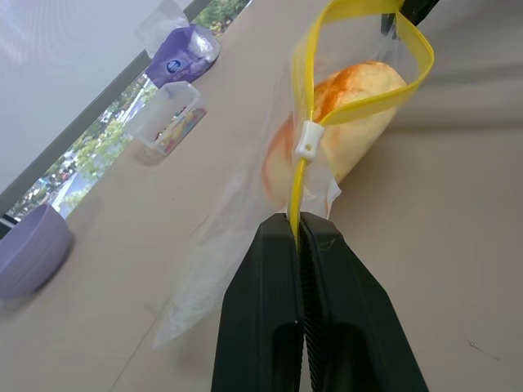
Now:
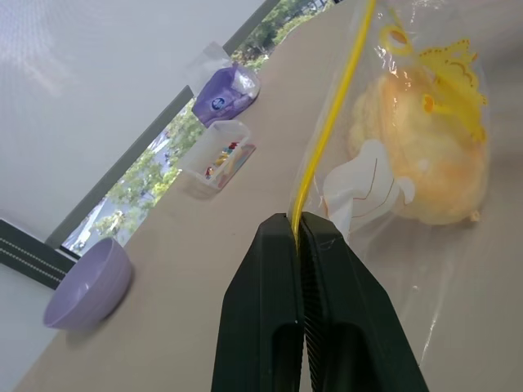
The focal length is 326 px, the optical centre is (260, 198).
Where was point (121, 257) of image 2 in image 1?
[56, 224]
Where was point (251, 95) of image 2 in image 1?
[208, 59]
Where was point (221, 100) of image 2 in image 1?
[177, 62]
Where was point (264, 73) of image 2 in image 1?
[225, 38]
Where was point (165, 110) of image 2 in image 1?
[122, 74]
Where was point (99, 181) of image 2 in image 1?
[48, 148]
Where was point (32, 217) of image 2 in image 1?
out of view
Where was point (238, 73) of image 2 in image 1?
[195, 34]
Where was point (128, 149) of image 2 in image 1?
[81, 115]
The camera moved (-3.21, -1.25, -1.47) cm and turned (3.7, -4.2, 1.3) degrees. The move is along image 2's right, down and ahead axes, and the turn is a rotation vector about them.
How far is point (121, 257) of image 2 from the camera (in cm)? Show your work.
Match in image 1: (56, 224)
Lens distortion: small
With the camera's turn undone = (56, 224) rotated by (-3.7, 4.2, -1.3) degrees = (87, 248)
Parallax in x = 87 - 121 = -34 px
Pixels from centre = 87 - 260 = -173 px
Depth = (focal length × move right - pixels from centre × move ahead) / parallax = (326 × (-3.21) - (-173) × (-1.47)) / (-34) = (-1046.46 - 254.31) / (-34) = -1300.77 / (-34) = 38.3 cm
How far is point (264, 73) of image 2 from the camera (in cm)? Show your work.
Match in image 1: (225, 38)
Lens distortion: small
With the camera's turn undone = (225, 38) rotated by (-3.7, 4.2, -1.3) degrees = (246, 65)
Parallax in x = 246 - 264 = -18 px
Pixels from centre = 246 - 260 = -14 px
Depth = (focal length × move right - pixels from centre × move ahead) / parallax = (326 × (-3.21) - (-14) × (-1.47)) / (-18) = (-1046.46 - 20.58) / (-18) = -1067.04 / (-18) = 59.3 cm
